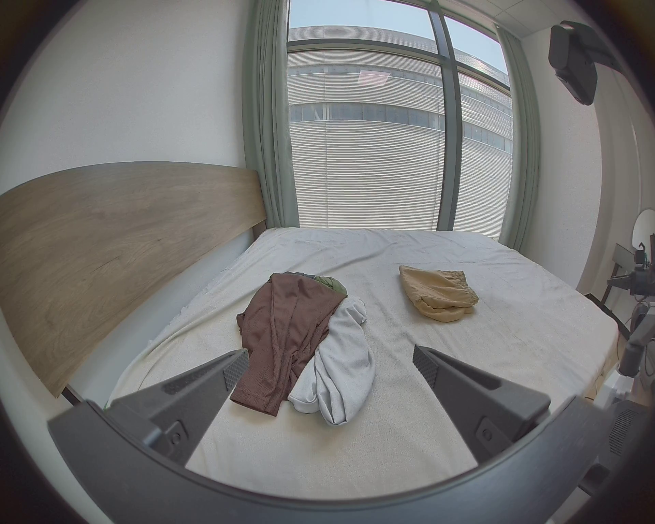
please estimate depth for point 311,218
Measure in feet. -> 5
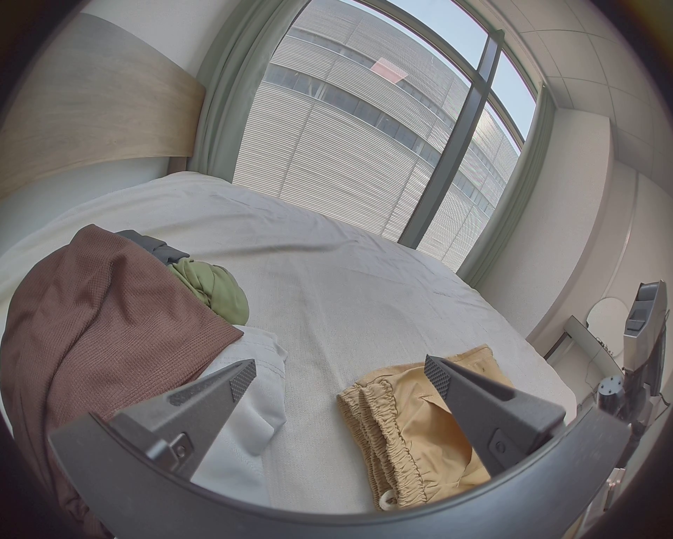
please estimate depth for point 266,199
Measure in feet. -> 3
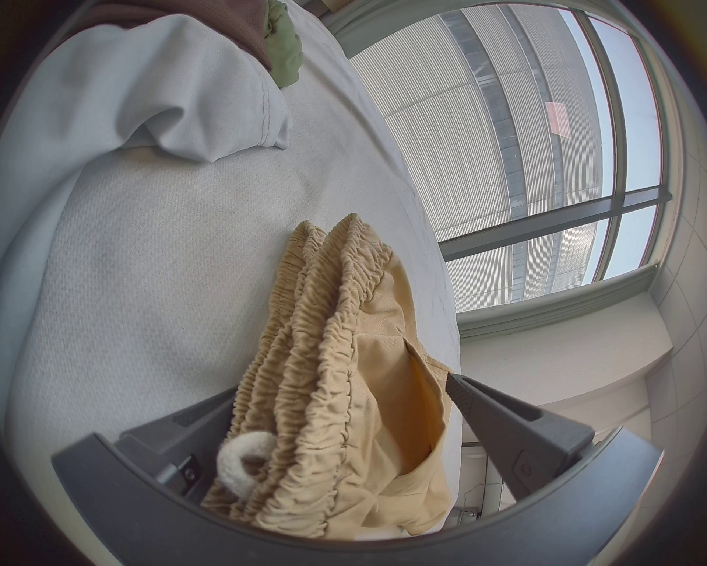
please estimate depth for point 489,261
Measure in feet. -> 5
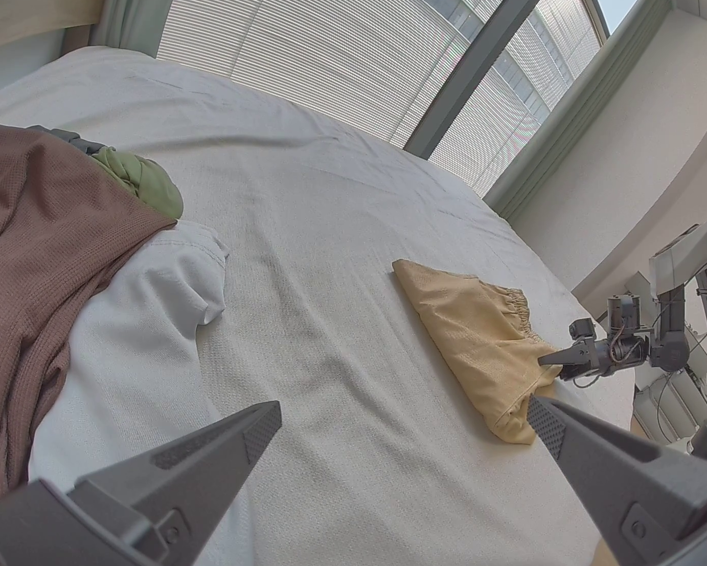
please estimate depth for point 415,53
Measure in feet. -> 3
